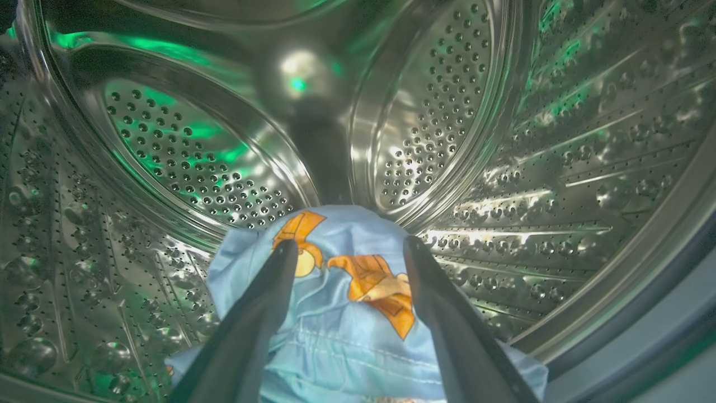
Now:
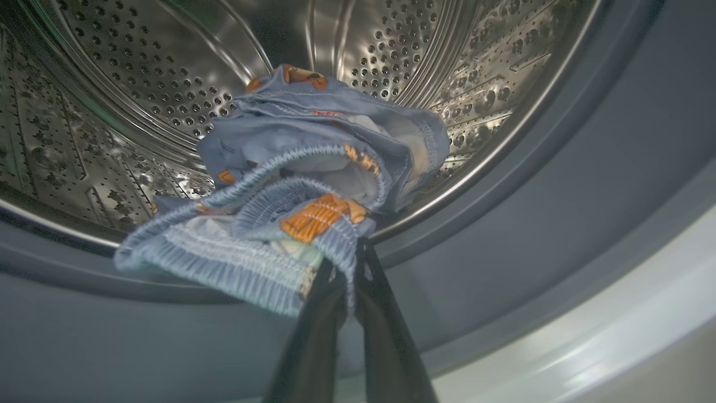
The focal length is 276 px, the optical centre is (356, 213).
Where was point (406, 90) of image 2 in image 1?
[429, 178]
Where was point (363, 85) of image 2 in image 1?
[386, 174]
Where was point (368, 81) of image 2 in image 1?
[390, 171]
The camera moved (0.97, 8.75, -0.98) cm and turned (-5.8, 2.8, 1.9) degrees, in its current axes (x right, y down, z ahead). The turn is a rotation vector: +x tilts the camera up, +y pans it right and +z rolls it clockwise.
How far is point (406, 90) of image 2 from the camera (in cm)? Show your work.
Same point in image 1: (429, 178)
Lens distortion: small
Without the rotation = (429, 178) rotated by (5.8, -2.8, -1.9) degrees = (414, 148)
Parallax in y = 148 − 90 = 58 px
Pixels from centre = 148 − 213 = -65 px
Depth = (focal length × move down − pixels from centre × move ahead) ÷ parallax = (276 × 8.75 − (-65) × (-0.98)) ÷ 58 = (2415 − 63.7) ÷ 58 = 2351.3 ÷ 58 = 40.5 cm
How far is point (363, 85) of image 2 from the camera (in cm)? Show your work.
Same point in image 1: (386, 174)
Lens distortion: small
Without the rotation = (386, 174) rotated by (5.8, -2.8, -1.9) degrees = (371, 144)
Parallax in y = 144 − 85 = 59 px
Pixels from centre = 144 − 213 = -69 px
Depth = (focal length × move down − pixels from centre × move ahead) ÷ parallax = (276 × 8.75 − (-69) × (-0.98)) ÷ 59 = (2415 − 67.62) ÷ 59 = 2347.38 ÷ 59 = 39.8 cm
